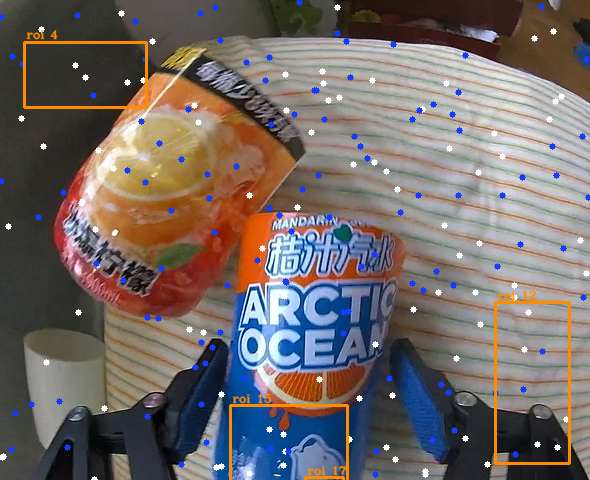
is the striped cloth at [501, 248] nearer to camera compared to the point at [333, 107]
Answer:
Yes
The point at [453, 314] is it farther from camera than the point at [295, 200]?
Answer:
No
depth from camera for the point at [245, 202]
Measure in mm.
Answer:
113 millimeters
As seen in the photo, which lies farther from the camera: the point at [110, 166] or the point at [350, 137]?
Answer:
The point at [350, 137]
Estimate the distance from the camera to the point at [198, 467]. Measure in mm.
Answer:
133 millimeters
